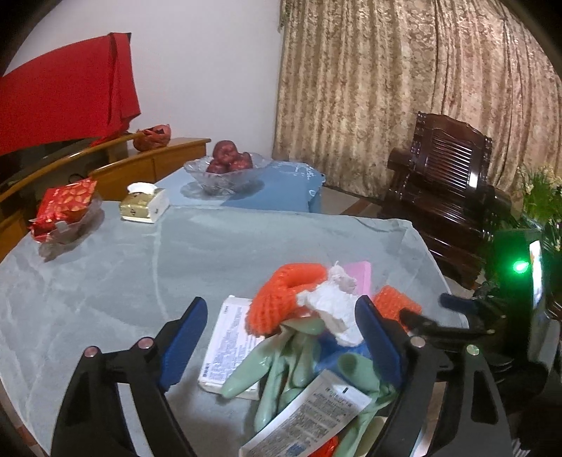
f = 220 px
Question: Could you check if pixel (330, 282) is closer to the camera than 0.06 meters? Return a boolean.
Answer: false

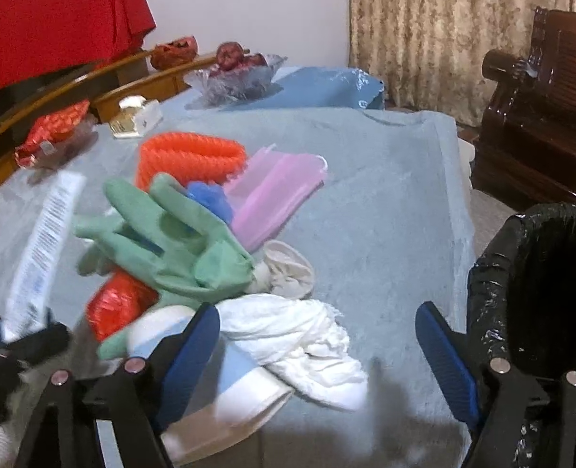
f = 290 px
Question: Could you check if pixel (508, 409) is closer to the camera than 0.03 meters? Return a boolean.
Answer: false

